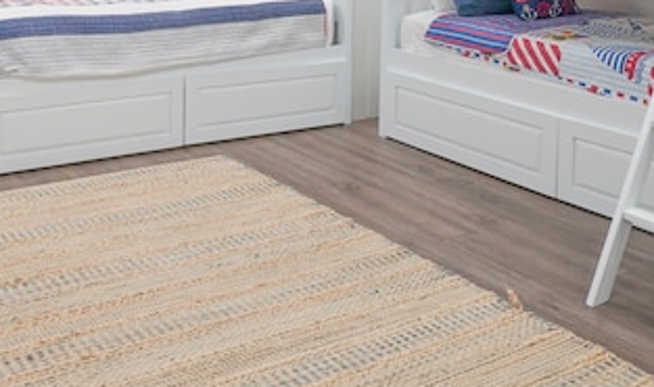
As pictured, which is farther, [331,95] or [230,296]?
[331,95]

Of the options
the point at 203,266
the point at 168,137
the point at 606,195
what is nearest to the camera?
the point at 203,266

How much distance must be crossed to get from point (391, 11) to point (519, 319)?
218 cm

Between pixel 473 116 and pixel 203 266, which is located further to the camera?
pixel 473 116

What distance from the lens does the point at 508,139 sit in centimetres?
397

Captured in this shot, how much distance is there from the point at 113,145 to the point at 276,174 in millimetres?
751

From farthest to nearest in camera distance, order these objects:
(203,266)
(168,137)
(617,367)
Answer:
1. (168,137)
2. (203,266)
3. (617,367)

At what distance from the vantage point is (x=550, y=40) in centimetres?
380

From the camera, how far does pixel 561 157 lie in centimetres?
375

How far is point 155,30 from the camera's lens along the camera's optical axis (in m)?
4.25

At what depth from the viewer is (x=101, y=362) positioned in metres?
2.45

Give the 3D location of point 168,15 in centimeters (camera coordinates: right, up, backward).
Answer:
(-69, 77, -428)

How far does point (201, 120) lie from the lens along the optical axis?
178 inches

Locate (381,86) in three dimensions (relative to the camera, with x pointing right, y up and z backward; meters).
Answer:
(0.26, 0.50, -4.66)

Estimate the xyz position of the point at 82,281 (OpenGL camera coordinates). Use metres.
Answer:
(-0.72, -0.26, -2.93)

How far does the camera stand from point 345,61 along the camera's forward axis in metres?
4.89

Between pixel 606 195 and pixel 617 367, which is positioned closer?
pixel 617 367

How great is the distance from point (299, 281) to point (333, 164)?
1.38m

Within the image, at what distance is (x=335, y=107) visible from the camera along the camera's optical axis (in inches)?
194

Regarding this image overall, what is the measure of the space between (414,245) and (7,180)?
172cm

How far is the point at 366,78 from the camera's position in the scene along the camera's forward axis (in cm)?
510

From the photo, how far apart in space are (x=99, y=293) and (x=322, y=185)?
1.32 m

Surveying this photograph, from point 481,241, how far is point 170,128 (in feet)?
5.52
